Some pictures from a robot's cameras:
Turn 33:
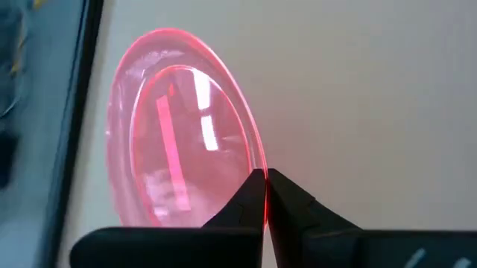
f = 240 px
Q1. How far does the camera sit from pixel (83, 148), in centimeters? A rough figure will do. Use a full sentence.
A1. The distance between the camera and pixel (83, 148) comes out to 31 centimetres.

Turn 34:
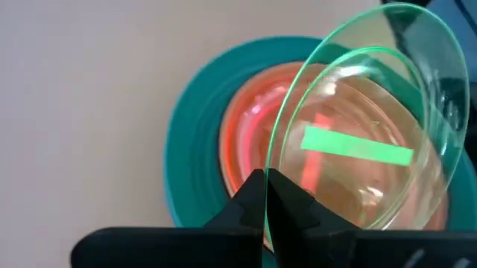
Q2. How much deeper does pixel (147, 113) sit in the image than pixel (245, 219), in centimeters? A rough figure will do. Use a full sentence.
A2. The front-to-back separation from pixel (245, 219) back to pixel (147, 113) is 18 centimetres.

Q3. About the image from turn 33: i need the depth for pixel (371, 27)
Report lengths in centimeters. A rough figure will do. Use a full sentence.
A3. The estimated depth of pixel (371, 27) from the camera is 18 centimetres.

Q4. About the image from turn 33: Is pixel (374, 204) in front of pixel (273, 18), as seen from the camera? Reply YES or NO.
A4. YES

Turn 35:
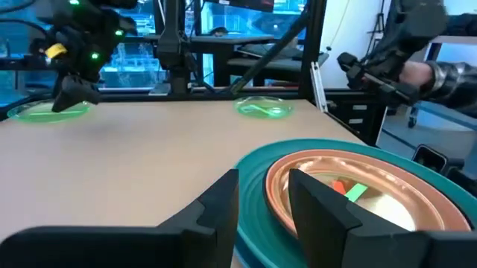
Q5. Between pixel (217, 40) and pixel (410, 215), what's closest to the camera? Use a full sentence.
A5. Of pixel (217, 40) and pixel (410, 215), the lower depth value goes to pixel (410, 215).

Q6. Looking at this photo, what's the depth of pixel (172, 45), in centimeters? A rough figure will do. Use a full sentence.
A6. In camera coordinates, pixel (172, 45) has a depth of 60 centimetres.

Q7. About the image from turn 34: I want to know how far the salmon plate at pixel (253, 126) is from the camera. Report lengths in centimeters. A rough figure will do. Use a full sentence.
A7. The salmon plate at pixel (253, 126) is at a depth of 20 centimetres.

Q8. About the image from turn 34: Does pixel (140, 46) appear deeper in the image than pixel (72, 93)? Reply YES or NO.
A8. YES

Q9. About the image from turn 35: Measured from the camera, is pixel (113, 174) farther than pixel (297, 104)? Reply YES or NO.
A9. NO

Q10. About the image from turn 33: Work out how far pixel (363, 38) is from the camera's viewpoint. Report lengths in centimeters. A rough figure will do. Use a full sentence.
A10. Pixel (363, 38) is at a depth of 18 centimetres.

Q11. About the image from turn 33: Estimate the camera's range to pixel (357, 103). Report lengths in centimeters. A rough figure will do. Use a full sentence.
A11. Pixel (357, 103) has a depth from the camera of 17 centimetres.

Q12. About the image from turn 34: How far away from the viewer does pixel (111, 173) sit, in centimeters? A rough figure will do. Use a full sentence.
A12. Pixel (111, 173) has a depth from the camera of 21 centimetres.

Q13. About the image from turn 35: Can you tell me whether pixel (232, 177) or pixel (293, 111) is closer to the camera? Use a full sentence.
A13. Of pixel (232, 177) and pixel (293, 111), the shallower in depth is pixel (232, 177).

